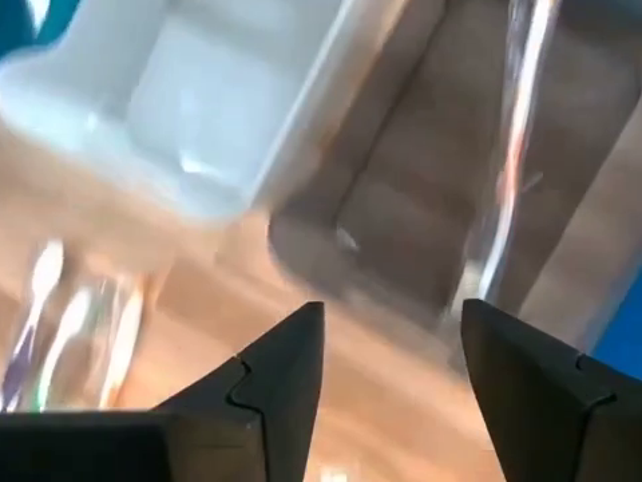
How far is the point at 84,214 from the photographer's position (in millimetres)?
298

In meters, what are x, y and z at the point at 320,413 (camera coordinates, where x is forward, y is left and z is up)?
(0.265, 0.000, -0.105)

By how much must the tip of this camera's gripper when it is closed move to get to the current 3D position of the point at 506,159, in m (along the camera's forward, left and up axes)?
(0.095, -0.070, 0.058)

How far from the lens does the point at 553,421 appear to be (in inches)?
2.47

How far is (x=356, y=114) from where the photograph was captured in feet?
0.847

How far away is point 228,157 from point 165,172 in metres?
0.044

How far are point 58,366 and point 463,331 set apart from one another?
0.960 ft

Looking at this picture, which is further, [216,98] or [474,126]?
[216,98]

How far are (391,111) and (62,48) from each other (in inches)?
6.94

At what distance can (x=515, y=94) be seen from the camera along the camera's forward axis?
0.645 feet

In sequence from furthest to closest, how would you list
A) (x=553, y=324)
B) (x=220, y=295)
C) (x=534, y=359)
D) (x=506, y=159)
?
(x=220, y=295) → (x=553, y=324) → (x=506, y=159) → (x=534, y=359)

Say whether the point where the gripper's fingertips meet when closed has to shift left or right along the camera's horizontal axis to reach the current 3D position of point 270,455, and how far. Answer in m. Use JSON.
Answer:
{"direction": "left", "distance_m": 0.027}

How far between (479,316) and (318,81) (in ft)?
0.449

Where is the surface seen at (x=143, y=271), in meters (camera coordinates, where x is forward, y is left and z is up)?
(0.289, 0.114, -0.019)

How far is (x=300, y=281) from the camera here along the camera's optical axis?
0.268 metres

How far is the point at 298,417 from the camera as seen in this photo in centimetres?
7.8

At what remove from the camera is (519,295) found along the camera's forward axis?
0.235 metres

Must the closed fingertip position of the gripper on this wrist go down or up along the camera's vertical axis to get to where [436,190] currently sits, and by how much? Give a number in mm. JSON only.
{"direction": "up", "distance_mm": 48}

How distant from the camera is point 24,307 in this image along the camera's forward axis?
306mm

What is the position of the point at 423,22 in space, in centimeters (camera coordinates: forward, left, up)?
(24.9, -6.0, 12.9)

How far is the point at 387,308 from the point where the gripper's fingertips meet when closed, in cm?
15.2

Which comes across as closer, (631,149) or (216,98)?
(631,149)

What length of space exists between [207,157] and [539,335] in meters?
0.239

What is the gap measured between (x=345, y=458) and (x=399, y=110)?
0.695 feet

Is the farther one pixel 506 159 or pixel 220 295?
pixel 220 295

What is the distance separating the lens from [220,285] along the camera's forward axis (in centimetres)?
27.9

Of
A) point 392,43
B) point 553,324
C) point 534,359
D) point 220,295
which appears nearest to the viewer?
point 534,359
